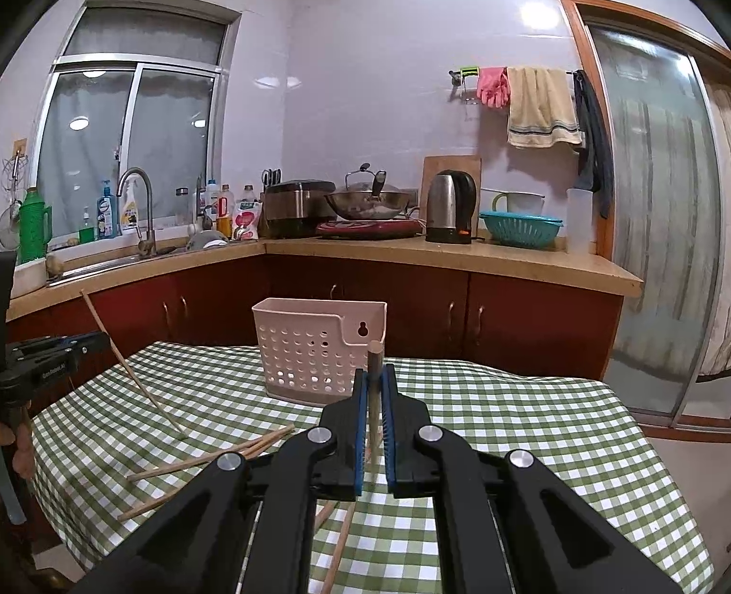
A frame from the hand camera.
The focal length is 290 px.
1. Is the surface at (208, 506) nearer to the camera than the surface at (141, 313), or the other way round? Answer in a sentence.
Between the surface at (141, 313) and the surface at (208, 506), the one that comes first in depth is the surface at (208, 506).
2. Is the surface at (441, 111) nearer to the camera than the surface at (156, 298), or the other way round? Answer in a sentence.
Between the surface at (156, 298) and the surface at (441, 111), the one that comes first in depth is the surface at (156, 298).
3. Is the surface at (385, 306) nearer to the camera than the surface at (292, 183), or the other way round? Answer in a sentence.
Between the surface at (292, 183) and the surface at (385, 306), the one that comes first in depth is the surface at (385, 306).
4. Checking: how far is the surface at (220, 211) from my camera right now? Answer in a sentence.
The surface at (220, 211) is at a depth of 48.3 inches.
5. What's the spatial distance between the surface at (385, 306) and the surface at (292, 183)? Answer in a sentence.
The distance from the surface at (385, 306) to the surface at (292, 183) is 34.2 inches.
